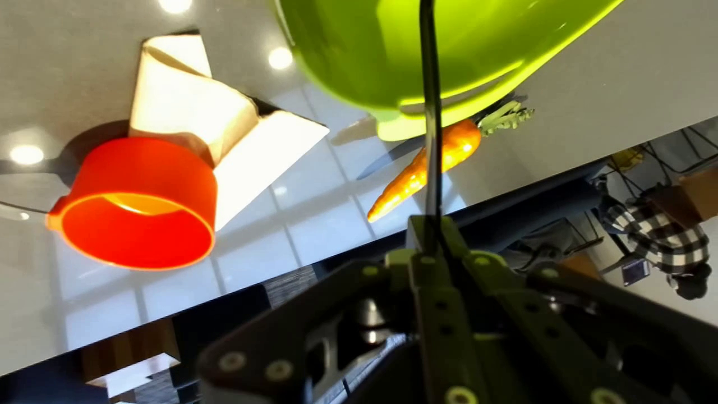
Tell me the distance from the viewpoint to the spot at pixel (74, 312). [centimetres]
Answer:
The camera is 43.3 cm from the spot at pixel (74, 312).
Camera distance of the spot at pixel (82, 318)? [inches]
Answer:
About 17.9 in.
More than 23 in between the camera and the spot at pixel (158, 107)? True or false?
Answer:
false
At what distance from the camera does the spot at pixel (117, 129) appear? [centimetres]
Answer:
Roughly 25.0 cm from the viewpoint.
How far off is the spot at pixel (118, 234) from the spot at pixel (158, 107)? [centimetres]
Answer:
Approximately 10.5 cm.
